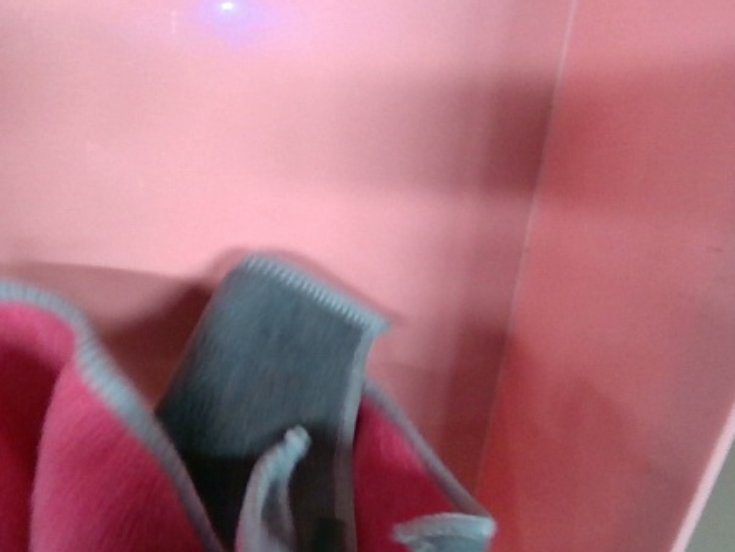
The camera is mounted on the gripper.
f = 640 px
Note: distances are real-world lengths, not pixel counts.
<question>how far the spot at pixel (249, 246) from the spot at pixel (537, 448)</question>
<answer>Just about 12.0 centimeters.</answer>
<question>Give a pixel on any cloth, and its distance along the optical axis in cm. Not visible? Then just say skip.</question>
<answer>(265, 355), 19.0 centimeters</answer>
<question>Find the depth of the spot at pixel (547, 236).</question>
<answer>The depth is 21.4 centimeters.</answer>
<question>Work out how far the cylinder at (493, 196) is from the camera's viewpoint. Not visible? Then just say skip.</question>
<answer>skip</answer>
